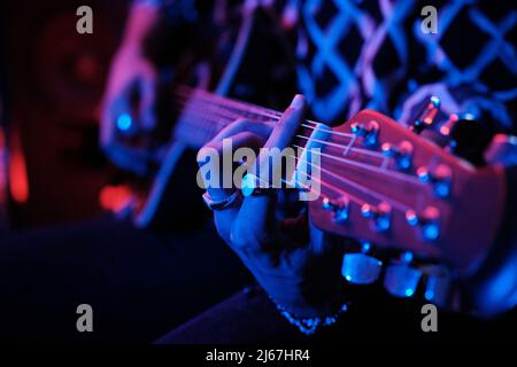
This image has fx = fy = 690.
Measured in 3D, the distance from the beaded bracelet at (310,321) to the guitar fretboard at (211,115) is thirty centimetres.
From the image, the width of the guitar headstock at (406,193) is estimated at eight centimetres.
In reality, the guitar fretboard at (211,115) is six centimetres wide.
